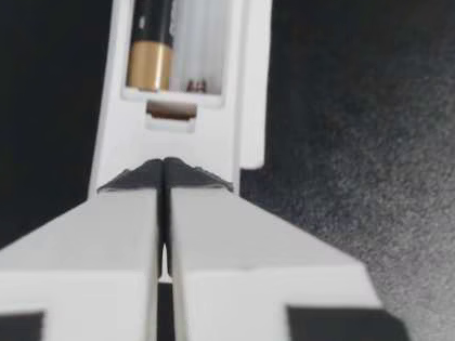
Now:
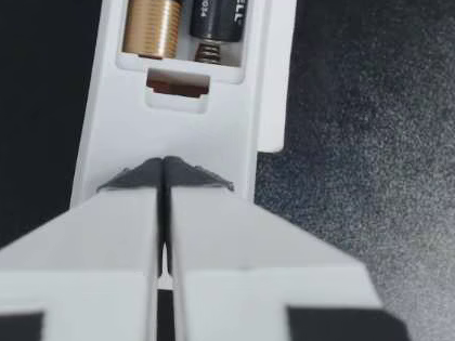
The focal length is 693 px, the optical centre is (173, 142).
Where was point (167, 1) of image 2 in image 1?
[160, 46]
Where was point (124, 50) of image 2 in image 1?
[127, 85]
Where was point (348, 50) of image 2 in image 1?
[315, 82]
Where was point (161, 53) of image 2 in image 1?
[157, 87]
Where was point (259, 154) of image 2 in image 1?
[242, 170]
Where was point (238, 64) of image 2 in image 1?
[221, 93]
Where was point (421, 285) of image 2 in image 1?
[387, 276]
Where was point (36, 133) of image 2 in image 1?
[58, 159]
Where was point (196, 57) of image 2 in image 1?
[186, 90]
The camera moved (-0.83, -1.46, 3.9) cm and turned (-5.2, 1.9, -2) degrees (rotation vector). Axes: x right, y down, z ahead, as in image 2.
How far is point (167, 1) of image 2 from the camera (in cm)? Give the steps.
Match in image 1: (160, 46)
Lens distortion: small
With the camera's turn undone = (160, 46) rotated by (5.2, -1.9, 2) degrees = (141, -20)
Parallax in x = 141 - 167 = -26 px
Pixels from centre = 141 - 173 = -32 px
Depth = (focal length * move right - pixels from centre * move ahead) / parallax = (693 * (-0.83) - (-32) * 3.9) / (-26) = (-575.19 - (-124.8)) / (-26) = -450.39 / (-26) = 17.3 cm
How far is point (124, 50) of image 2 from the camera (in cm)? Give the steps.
Match in image 1: (127, 85)
Lens distortion: small
With the camera's turn undone = (127, 85) rotated by (5.2, -1.9, 2) degrees = (106, 19)
Parallax in y = 19 - 50 = -31 px
Pixels from centre = 19 - 142 = -123 px
Depth = (focal length * move down - pixels from centre * move ahead) / parallax = (693 * (-1.46) - (-123) * 3.9) / (-31) = (-1011.78 - (-479.7)) / (-31) = -532.08 / (-31) = 17.2 cm
